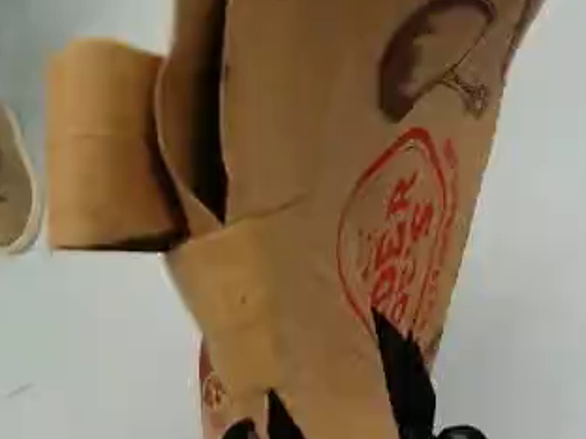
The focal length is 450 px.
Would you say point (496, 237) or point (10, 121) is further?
point (10, 121)

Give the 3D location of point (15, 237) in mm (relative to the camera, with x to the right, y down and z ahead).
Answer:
(-501, 35, 896)

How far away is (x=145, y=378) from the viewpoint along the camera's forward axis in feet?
2.68

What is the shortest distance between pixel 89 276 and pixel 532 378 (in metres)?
0.82

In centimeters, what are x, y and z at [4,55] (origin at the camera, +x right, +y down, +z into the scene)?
(-60.3, -34.6, 106.2)

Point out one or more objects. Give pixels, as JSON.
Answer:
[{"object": "bag", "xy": [339, 98]}]

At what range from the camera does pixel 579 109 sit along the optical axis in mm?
832

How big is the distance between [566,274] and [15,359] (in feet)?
3.29

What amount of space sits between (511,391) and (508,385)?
1.1 cm

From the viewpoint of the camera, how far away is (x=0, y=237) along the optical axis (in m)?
0.89

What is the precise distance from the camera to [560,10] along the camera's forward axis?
902 millimetres

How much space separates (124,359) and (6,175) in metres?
0.39

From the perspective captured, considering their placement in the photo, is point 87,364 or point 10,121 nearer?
point 87,364

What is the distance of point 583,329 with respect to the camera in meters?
0.71

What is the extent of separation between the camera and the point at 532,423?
26.95 inches

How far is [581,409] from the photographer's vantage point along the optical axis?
0.68 meters

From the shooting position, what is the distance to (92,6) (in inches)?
42.06
